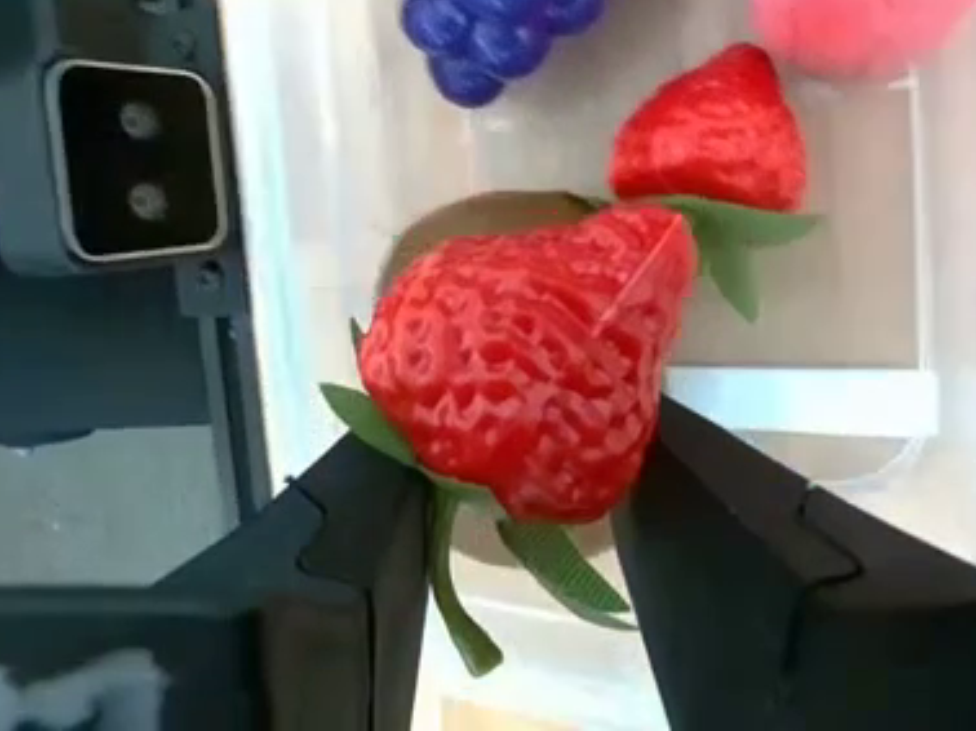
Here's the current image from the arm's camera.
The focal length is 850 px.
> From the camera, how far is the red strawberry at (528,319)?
The depth is 0.080 m.
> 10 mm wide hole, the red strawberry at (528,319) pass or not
no
